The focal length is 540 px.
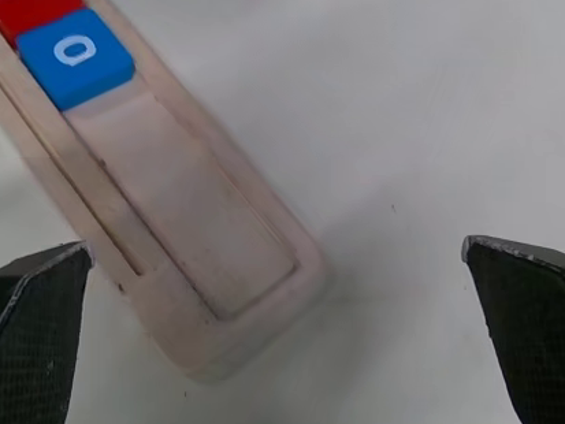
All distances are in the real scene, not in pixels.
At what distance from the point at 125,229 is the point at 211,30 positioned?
0.098m

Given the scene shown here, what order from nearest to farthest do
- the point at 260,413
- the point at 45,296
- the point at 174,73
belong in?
the point at 45,296 → the point at 260,413 → the point at 174,73

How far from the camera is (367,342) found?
0.183 metres

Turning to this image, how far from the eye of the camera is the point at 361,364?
0.590 ft

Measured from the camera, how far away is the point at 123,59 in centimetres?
20.0

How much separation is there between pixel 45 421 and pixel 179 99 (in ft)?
0.512

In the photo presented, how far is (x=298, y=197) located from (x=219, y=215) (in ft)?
0.103

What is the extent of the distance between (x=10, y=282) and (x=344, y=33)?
0.666 feet

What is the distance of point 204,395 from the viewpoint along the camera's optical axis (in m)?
0.165

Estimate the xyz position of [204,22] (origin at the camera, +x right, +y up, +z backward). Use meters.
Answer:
(-0.033, 0.081, -0.229)

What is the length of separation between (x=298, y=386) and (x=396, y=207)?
0.077m

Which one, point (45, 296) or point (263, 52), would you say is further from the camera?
point (263, 52)

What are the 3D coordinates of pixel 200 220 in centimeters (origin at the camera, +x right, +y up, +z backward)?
(-2.9, -0.3, -18.8)

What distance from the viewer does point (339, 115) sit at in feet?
0.728

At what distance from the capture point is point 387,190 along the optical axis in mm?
211

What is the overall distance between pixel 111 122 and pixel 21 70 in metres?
0.041

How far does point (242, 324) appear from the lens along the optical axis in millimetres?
177

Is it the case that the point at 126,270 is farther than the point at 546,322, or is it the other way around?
the point at 126,270

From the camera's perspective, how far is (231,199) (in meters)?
0.195

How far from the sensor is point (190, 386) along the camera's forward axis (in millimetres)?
166

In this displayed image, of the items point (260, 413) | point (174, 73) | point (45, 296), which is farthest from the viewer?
point (174, 73)

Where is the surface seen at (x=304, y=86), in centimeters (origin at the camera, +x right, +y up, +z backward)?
(0.9, 5.1, -22.5)

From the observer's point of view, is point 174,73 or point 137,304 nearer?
point 137,304
